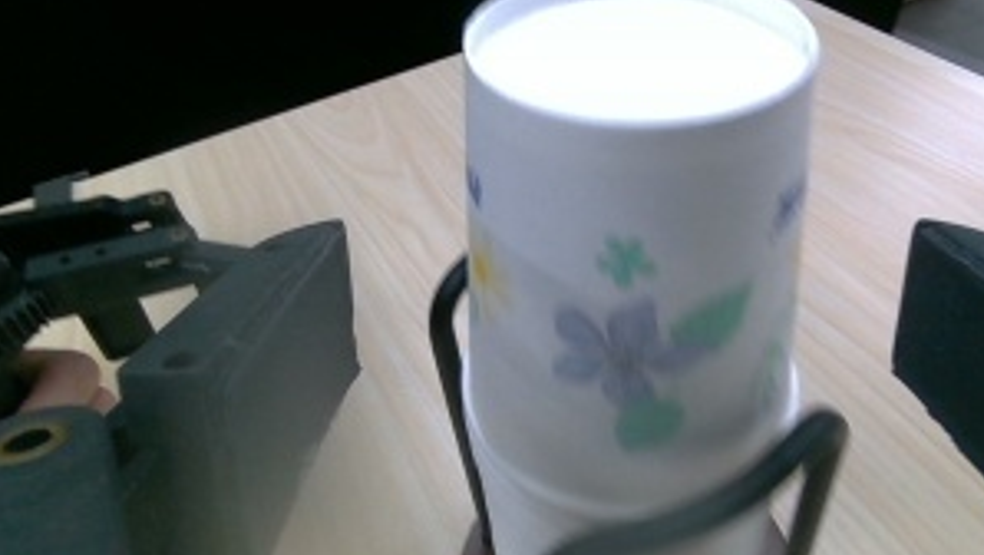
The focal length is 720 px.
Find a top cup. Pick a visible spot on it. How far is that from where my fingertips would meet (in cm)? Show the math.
Where the fingertips would meet: at (616, 255), depth ≈ 11.2 cm
Top cup: at (642, 64), depth ≈ 10.4 cm
Forward = object depth - fingertip depth = 10.4 - 11.2 = -0.8 cm
Right of the fingertips ≈ 0.3 cm
Down from the fingertips ≈ -2.8 cm
Distance = √(forward² + right² + down²) = √((-0.8)² + 0.3² + (-2.8)²) = 2.9 cm
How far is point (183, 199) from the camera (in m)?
0.411
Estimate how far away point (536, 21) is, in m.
0.118
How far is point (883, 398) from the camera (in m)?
0.278
